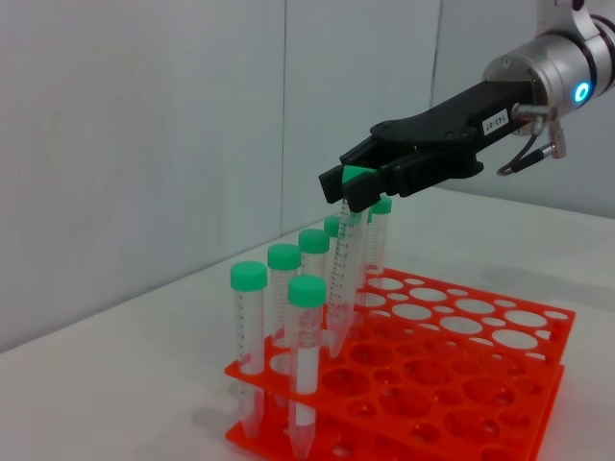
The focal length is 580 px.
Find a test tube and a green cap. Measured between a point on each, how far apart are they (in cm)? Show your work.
Test tube: pixel (248, 274), depth ≈ 32.7 cm
Green cap: pixel (306, 288), depth ≈ 31.3 cm
Gap across the image ≈ 3.3 cm
Depth gap = 32.7 - 31.3 = 1.4 cm
Straight-line distance = √(gap across the image² + depth gap²) = √(3.3² + 1.4²) = 3.6 cm
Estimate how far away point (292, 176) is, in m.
0.718
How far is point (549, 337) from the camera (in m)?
0.423
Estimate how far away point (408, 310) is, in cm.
47.6
